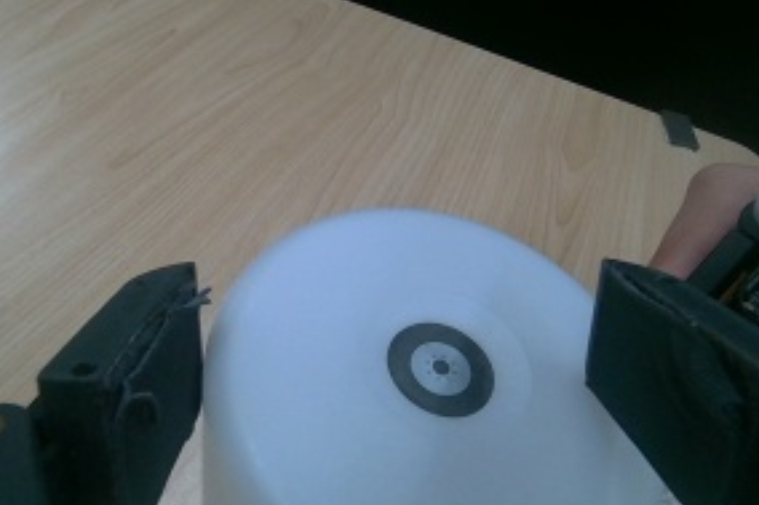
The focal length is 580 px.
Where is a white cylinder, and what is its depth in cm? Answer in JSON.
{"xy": [423, 460], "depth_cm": 8.2}
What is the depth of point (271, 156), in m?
0.323
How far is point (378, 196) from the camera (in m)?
0.315
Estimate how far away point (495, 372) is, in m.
0.094
